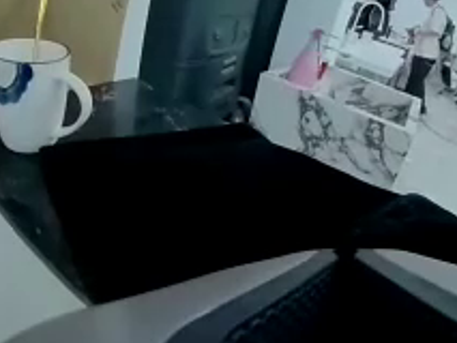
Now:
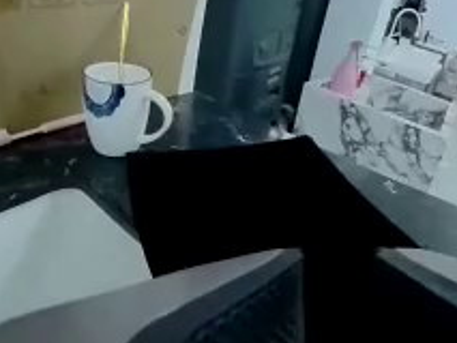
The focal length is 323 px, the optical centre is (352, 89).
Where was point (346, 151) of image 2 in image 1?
[305, 146]
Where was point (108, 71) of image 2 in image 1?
[20, 49]
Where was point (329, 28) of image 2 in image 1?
[289, 17]
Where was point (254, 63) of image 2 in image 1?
[207, 51]
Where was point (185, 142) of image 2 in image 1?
[114, 136]
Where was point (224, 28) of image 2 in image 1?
[175, 13]
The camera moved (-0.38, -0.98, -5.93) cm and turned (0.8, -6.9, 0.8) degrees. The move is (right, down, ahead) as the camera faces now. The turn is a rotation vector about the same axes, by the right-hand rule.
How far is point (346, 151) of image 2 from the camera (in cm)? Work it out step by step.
Same point in image 1: (305, 146)
Lens distortion: small
Corrected for the turn = (305, 146) rotated by (-0.8, 6.9, -0.8) degrees = (345, 150)
Shift in x = 345 - 346 = -1 px, too small to triangulate
Depth by eye ~ 95.1 cm
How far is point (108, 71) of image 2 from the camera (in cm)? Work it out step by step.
Same point in image 1: (20, 49)
Lens distortion: too large to triangulate
Depth by eye ~ 32.4 cm
